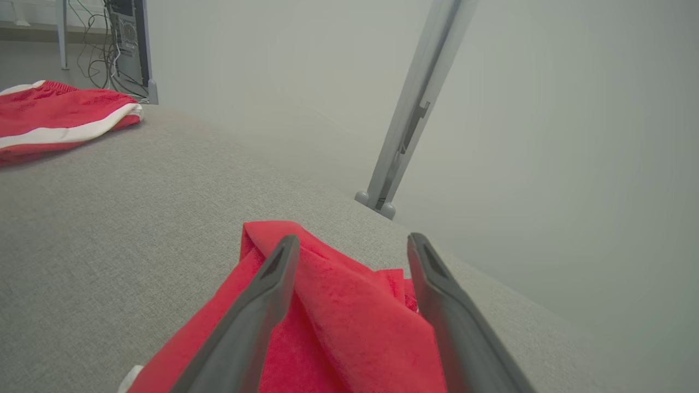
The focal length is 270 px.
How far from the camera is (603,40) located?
39.9cm

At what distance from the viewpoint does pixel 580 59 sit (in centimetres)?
42.2

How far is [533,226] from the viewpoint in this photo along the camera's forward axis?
0.56 m

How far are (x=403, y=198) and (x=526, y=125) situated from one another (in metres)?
0.30

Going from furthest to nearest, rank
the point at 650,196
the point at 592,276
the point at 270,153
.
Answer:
1. the point at 270,153
2. the point at 592,276
3. the point at 650,196

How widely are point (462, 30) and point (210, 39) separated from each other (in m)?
0.71

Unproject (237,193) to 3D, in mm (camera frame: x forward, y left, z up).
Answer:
(338, 140, 31)

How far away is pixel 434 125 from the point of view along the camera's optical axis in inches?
22.92

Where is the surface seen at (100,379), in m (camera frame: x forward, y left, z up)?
(0.155, 0.150, -0.098)

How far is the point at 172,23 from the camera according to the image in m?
0.84

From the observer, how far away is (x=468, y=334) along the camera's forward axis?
2.52 inches

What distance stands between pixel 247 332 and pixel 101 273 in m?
0.22

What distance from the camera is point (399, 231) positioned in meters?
0.40

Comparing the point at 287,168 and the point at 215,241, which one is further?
the point at 287,168

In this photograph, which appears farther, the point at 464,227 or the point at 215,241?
the point at 464,227

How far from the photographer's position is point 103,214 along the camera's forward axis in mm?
252

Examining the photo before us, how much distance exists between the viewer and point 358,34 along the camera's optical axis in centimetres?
57.7

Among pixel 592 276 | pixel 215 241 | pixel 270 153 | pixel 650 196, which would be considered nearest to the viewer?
pixel 215 241

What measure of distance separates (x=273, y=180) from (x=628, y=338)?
2.535ft

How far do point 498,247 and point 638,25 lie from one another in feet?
1.44

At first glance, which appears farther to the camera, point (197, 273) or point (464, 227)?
point (464, 227)

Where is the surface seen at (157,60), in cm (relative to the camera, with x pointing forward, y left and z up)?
(94.4, 69.0, 56.7)

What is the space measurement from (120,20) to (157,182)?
5.603 ft
